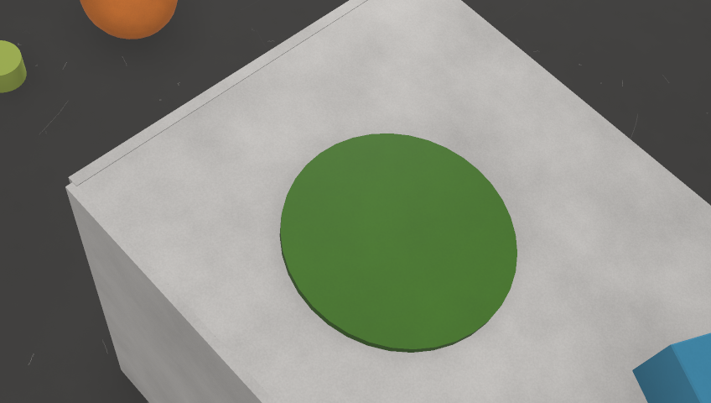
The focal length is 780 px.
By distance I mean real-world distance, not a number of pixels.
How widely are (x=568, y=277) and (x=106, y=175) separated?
0.669 feet

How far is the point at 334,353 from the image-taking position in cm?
30.9

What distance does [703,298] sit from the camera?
0.350 meters

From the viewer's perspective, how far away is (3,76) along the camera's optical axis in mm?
615

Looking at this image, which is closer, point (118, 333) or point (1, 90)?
point (118, 333)

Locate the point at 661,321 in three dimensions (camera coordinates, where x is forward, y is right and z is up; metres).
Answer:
(0.340, 0.133, -0.052)

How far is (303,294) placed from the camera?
31.5 centimetres

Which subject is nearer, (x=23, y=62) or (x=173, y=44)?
(x=23, y=62)

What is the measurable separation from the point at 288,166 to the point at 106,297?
5.27 inches

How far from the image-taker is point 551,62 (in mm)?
744

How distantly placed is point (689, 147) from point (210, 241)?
1.781ft

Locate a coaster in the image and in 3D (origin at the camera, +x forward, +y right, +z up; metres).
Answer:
(397, 243), at (0.334, 0.018, -0.018)

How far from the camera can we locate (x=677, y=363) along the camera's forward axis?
11.69 inches

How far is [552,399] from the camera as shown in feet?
1.031

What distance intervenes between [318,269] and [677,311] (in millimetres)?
159

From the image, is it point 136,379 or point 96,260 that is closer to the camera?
point 96,260

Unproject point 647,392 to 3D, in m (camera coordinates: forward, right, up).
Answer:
(0.318, 0.119, -0.077)

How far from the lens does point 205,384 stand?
0.352 metres
